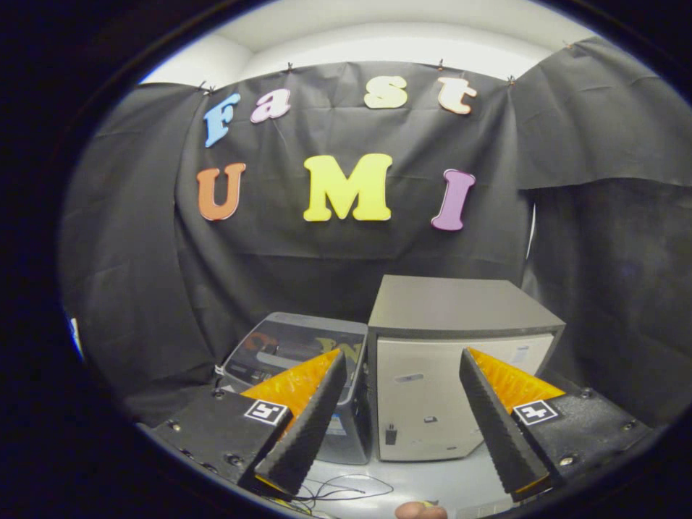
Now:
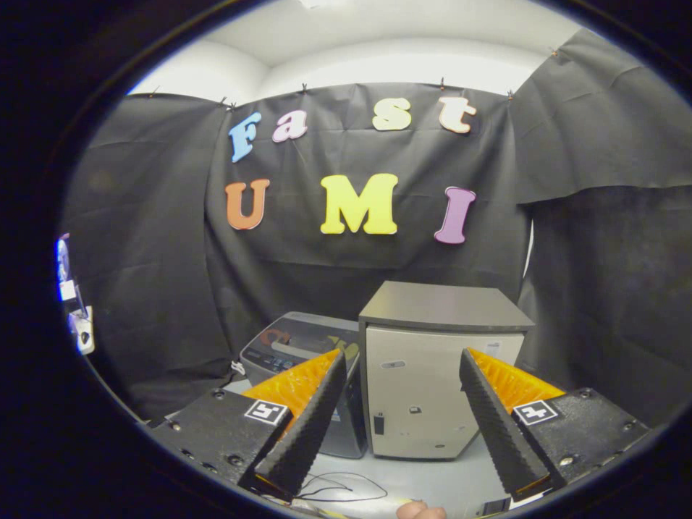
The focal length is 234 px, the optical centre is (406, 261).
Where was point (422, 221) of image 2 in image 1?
[418, 206]
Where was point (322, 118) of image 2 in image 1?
[307, 96]
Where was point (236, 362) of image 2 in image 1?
[219, 366]
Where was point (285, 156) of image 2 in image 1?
[264, 137]
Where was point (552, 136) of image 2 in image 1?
[561, 122]
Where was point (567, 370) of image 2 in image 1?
[575, 367]
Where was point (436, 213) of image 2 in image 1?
[434, 197]
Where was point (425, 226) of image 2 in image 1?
[421, 211]
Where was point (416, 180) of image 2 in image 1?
[412, 161]
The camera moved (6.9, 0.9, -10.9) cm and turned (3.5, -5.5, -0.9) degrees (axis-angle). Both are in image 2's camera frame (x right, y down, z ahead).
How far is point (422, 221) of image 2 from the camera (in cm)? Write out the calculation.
In image 1: (418, 206)
Lens distortion: too large to triangulate
Depth ≈ 103.0 cm
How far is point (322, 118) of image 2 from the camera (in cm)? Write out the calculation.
In image 1: (307, 96)
Lens distortion: too large to triangulate
Depth ≈ 98.9 cm
